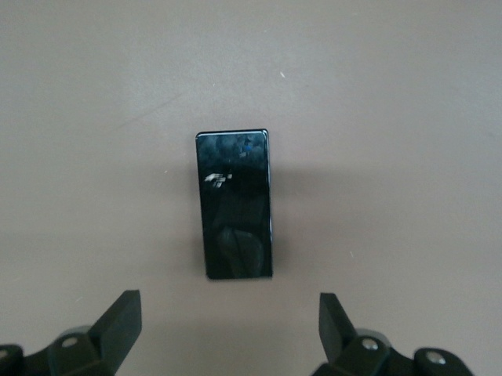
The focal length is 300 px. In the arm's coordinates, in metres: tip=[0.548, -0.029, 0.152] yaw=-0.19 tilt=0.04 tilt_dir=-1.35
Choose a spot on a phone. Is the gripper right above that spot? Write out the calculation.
Phone: pixel (234, 204)
Where the gripper would land: (238, 225)
Offset right in the image: about -0.003 m
Offset up in the image: about 0.022 m
Image right, in the arm's axes = (cos(yaw), sin(yaw)) = (cos(-0.19), sin(-0.19)) = (0.982, -0.189)
Image up, in the arm's axes = (-sin(yaw), cos(yaw)) = (0.189, 0.982)
Move = offset right * image right + offset up * image up = -0.003 * (0.982, -0.189) + 0.022 * (0.189, 0.982) = (0.001, 0.022) m
New position = tip + move = (0.548, -0.029) + (0.001, 0.022) = (0.549, -0.007) m
Distance to move = sqrt(0.001^2 + 0.022^2) = 0.022 m
Lined up (within 0.02 m)? 0.022 >= 0.02, so no
